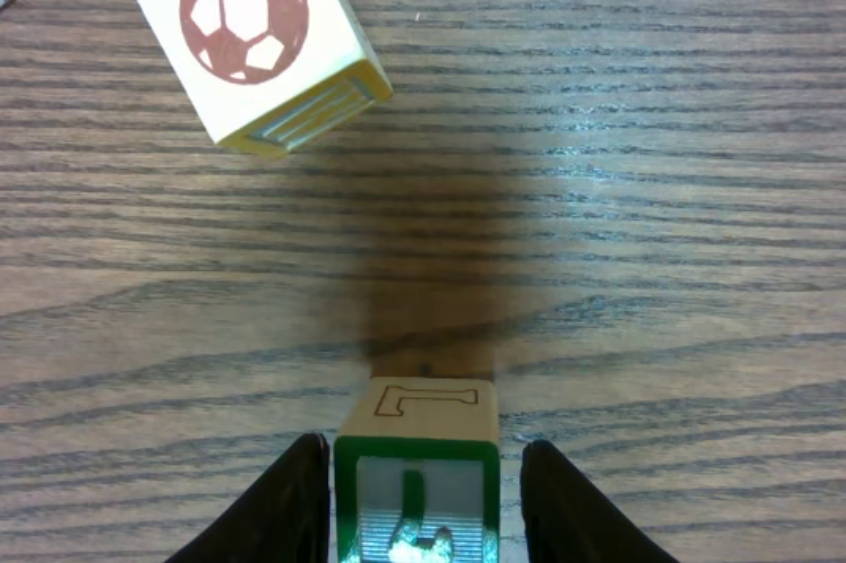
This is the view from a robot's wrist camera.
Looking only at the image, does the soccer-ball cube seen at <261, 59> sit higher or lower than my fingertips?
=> higher
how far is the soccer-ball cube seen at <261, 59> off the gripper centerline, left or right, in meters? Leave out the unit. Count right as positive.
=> -0.028
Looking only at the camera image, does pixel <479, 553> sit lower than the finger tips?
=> yes
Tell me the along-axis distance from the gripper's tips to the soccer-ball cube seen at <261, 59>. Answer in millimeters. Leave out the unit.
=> 16
